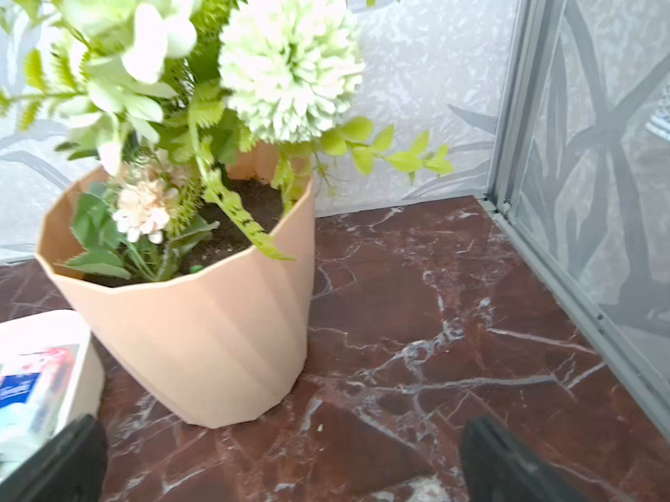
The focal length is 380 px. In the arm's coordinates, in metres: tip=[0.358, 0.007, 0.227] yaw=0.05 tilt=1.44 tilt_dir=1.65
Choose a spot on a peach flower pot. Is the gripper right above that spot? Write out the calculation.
Peach flower pot: at (212, 331)
Going straight down, the gripper lands: below the image
Gap right in the image: about -0.061 m
Gap up in the image: about 0.101 m
Image right, in the arm's axes = (cos(yaw), sin(yaw)) = (cos(0.05), sin(0.05)) = (0.999, 0.050)
Image up, in the arm's axes = (-sin(yaw), cos(yaw)) = (-0.050, 0.999)
Move = gap right * image right + gap up * image up = -0.061 * (0.999, 0.050) + 0.101 * (-0.050, 0.999) = (-0.066, 0.098) m
Target = tip + move = (0.358, 0.007) + (-0.066, 0.098) = (0.292, 0.105) m
Length of the move = sqrt((-0.066)^2 + 0.098^2) = 0.118 m
Lined up (within 0.02 m)? 0.118 >= 0.02, so no
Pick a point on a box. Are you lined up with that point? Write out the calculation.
Box: at (3, 331)
Going straight down, the gripper lands: below the image
Gap right in the image: about -0.309 m
Gap up in the image: about 0.190 m
Image right, in the arm's axes = (cos(yaw), sin(yaw)) = (cos(0.05), sin(0.05)) = (0.999, 0.050)
Image up, in the arm's axes = (-sin(yaw), cos(yaw)) = (-0.050, 0.999)
Move = gap right * image right + gap up * image up = -0.309 * (0.999, 0.050) + 0.190 * (-0.050, 0.999) = (-0.318, 0.174) m
Target = tip + move = (0.358, 0.007) + (-0.318, 0.174) = (0.040, 0.181) m
Length of the move = sqrt((-0.318)^2 + 0.174^2) = 0.362 m
Lined up (within 0.02 m)? 0.362 >= 0.02, so no
